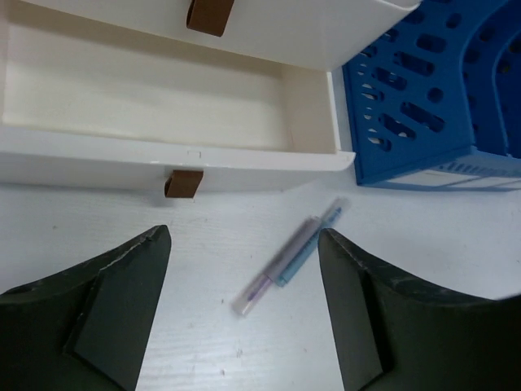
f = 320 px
Operator: Which gripper side, right or left, should face away from the blue pen at (331, 215) for a sideways push, as the camera sees it?
Robot: Left
Operator: If the purple pen at (248, 297) and the blue pen at (331, 215) swapped places, would the purple pen at (248, 297) end up farther left in the picture?
Robot: No
Operator: After a quarter turn to the left, which edge would the drawer at (111, 106) be closer to, the top or bottom?
Robot: Bottom
